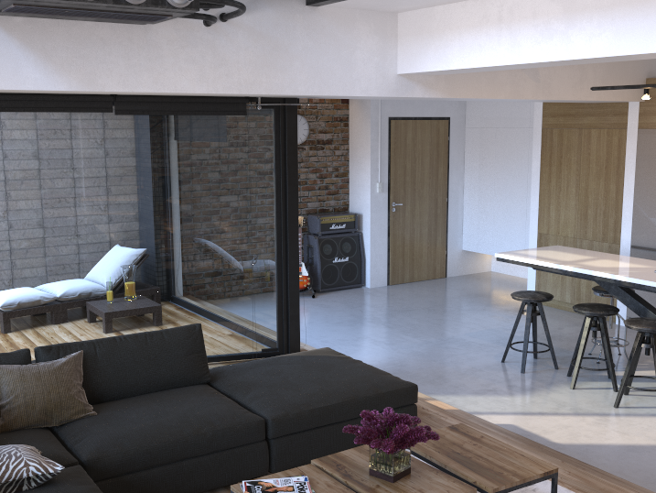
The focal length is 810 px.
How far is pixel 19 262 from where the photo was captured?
5.97 meters

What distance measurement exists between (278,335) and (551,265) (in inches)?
91.7

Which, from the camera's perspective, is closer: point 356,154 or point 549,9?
point 549,9

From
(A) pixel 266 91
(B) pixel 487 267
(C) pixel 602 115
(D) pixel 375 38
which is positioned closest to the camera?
(A) pixel 266 91

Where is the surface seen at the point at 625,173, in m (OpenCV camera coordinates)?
(2.98, -0.73, 8.10)

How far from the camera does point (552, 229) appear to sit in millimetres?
8965

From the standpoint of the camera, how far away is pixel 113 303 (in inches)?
244

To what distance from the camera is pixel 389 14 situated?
6.10 m

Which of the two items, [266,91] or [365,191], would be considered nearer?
[266,91]

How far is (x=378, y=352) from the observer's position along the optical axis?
24.2ft

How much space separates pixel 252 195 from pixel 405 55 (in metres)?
1.58

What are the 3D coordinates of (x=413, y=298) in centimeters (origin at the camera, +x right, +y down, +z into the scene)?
(101, 62, 965)

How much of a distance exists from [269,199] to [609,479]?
3.27 metres

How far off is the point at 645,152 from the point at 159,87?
4.95 meters

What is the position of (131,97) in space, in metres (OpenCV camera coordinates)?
(-1.33, -1.01, 5.55)

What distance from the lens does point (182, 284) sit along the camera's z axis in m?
6.32

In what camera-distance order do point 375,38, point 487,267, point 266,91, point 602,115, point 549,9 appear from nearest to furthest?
1. point 549,9
2. point 266,91
3. point 375,38
4. point 602,115
5. point 487,267

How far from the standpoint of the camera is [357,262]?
10218mm

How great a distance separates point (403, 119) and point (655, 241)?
141 inches

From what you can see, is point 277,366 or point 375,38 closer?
point 277,366

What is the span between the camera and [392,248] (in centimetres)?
1036

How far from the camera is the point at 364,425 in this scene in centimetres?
339

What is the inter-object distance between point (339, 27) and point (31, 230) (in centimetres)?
268
